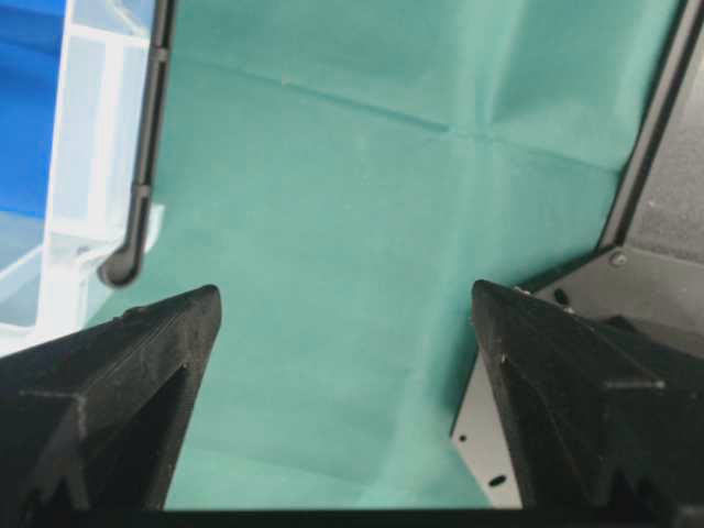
Input: Depth-wise, the spot at pixel (x=585, y=223) or the spot at pixel (x=593, y=466): which comes first?
Output: spot at pixel (x=593, y=466)
Input: Depth-wise, the spot at pixel (x=229, y=294) or the spot at pixel (x=567, y=442): which comes first?
Output: spot at pixel (x=567, y=442)
Input: Depth-wise, the spot at pixel (x=634, y=391) or the spot at pixel (x=277, y=118): which comes first?
Output: spot at pixel (x=634, y=391)
